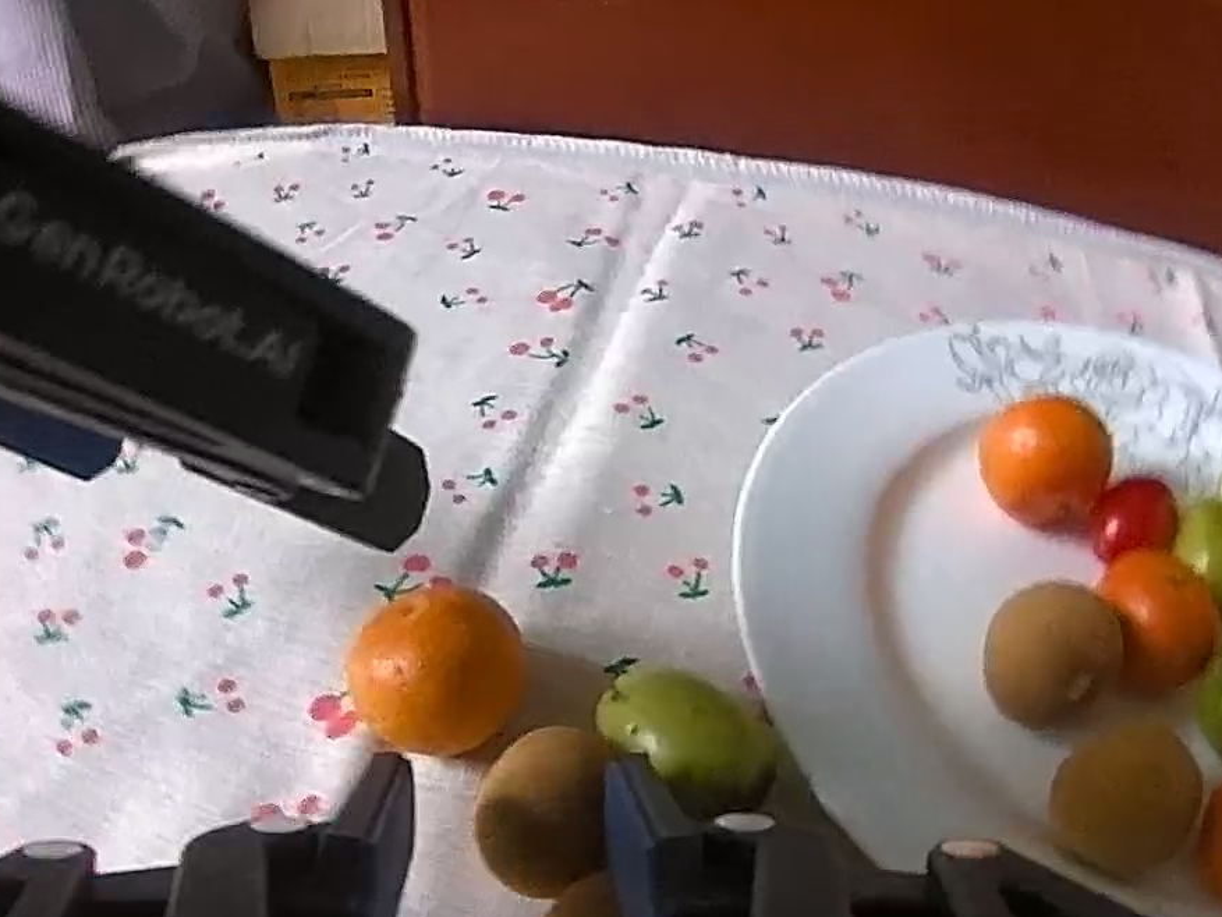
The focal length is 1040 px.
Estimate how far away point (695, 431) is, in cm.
26.4
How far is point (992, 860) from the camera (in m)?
0.082
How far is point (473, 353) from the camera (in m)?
0.296
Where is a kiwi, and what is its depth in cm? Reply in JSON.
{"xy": [1056, 640], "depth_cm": 17.8}
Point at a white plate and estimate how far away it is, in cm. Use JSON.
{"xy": [878, 558], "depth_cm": 22.2}
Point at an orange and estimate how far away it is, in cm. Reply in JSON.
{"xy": [436, 665], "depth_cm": 18.6}
